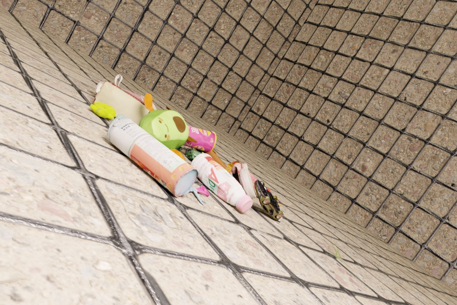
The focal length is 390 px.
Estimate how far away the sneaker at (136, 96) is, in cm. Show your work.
Edge pixels: (95, 90), (156, 107)
Actual span across the line of sight ≈ 20.6 cm
Span in pixels = √((156 - 95)² + (107 - 90)²) = 63 px
Distance from the camera = focal length · actual span / span in pixels = 390 · 20.6 / 63 = 127.5 cm
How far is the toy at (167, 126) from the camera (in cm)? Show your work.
Edge pixels: (144, 103), (195, 142)
Actual span across the line of sight ≈ 18.2 cm
Span in pixels = √((195 - 144)² + (142 - 103)²) = 64 px
Distance from the camera = focal length · actual span / span in pixels = 390 · 18.2 / 64 = 110.9 cm
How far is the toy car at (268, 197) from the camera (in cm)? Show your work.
Edge pixels: (254, 183), (283, 216)
Actual span across the line of sight ≈ 12.3 cm
Span in pixels = √((283 - 254)² + (216 - 183)²) = 44 px
Distance from the camera = focal length · actual span / span in pixels = 390 · 12.3 / 44 = 109.0 cm
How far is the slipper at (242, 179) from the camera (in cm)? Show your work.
Edge pixels: (233, 165), (256, 196)
Actual span across the line of sight ≈ 11.2 cm
Span in pixels = √((256 - 233)² + (196 - 165)²) = 39 px
Distance from the camera = focal length · actual span / span in pixels = 390 · 11.2 / 39 = 112.0 cm
